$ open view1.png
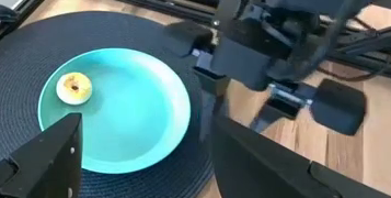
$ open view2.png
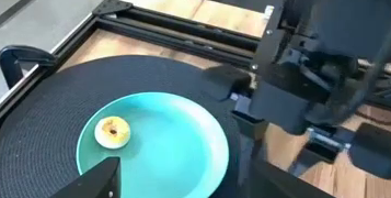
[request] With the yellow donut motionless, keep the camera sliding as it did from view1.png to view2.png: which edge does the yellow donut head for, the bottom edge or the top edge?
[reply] the bottom edge
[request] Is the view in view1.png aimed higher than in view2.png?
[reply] no
